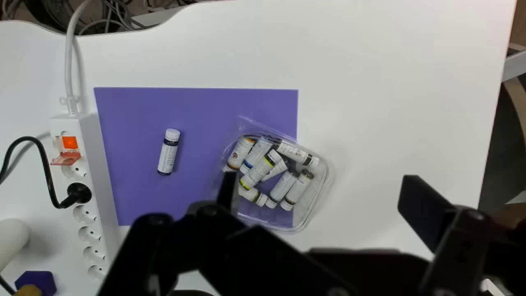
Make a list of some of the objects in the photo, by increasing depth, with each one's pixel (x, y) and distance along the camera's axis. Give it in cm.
1. white cylindrical object: [288, 149], 48.5 cm
2. black power plug: [77, 192], 48.5 cm
3. white cylindrical object: [263, 144], 48.6 cm
4. white cylindrical object: [267, 163], 48.6 cm
5. white cylindrical object: [244, 145], 48.8 cm
6. small white labeled vial: [169, 148], 48.9 cm
7. white cylindrical object: [282, 166], 49.4 cm
8. purple paper sheet: [134, 121], 49.8 cm
9. white cylindrical object: [285, 183], 50.8 cm
10. white cylindrical object: [253, 195], 50.9 cm
11. white cylindrical object: [299, 187], 51.1 cm
12. white power strip: [93, 223], 52.4 cm
13. clear plastic container: [285, 202], 52.8 cm
14. white cylindrical object: [14, 234], 54.4 cm
15. dark blue hexagonal object: [44, 280], 59.4 cm

